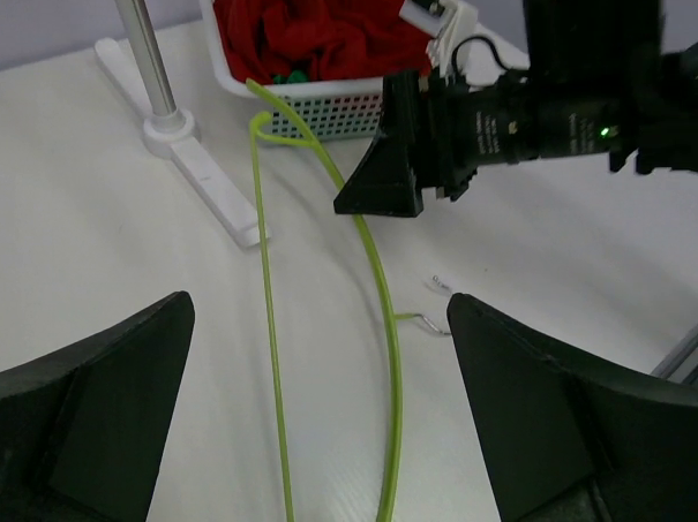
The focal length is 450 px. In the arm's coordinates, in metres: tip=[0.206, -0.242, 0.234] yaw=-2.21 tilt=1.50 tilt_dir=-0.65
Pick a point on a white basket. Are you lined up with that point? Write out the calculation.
White basket: at (337, 107)
Spot straight below the gripper: (299, 455)
Offset right in the image ≈ 0.022 m
Offset up in the image ≈ 0.316 m
Image right, in the arm's axes = (cos(yaw), sin(yaw)) = (cos(-2.21), sin(-2.21)) = (-0.597, -0.803)
Image up, in the arm's axes = (-sin(yaw), cos(yaw)) = (0.803, -0.597)
Move = offset right × image right + offset up × image up = 0.022 × (-0.597, -0.803) + 0.316 × (0.803, -0.597) = (0.241, -0.206) m
Goal = tip + move = (0.206, -0.242) + (0.241, -0.206) = (0.447, -0.448) m
Distance to move = √(0.241² + (-0.206)²) = 0.317 m
Lined up (within 0.02 m)? 0.317 ≥ 0.02, so no
